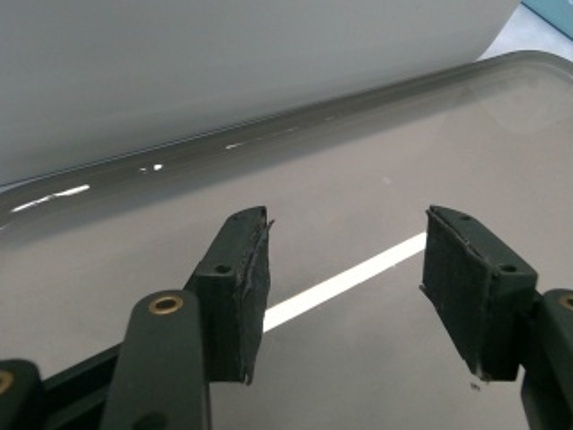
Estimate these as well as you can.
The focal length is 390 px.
How far from the camera would you say the grey tray seen at x=464, y=133 is?
A. 77 cm
B. 29 cm
C. 18 cm
D. 48 cm
C. 18 cm
Estimate how far from the lens the surface at x=319, y=208 is.
A. 15 cm
B. 32 cm
A. 15 cm
From the camera, how far is the surface at x=31, y=97?
A. 5 cm
B. 11 cm
B. 11 cm
Need depth of the surface at x=115, y=228 from the camera.
A. 13 cm
B. 6 cm
C. 3 cm
A. 13 cm
depth from camera for the surface at x=283, y=232
A. 61 cm
B. 37 cm
C. 23 cm
D. 14 cm
D. 14 cm
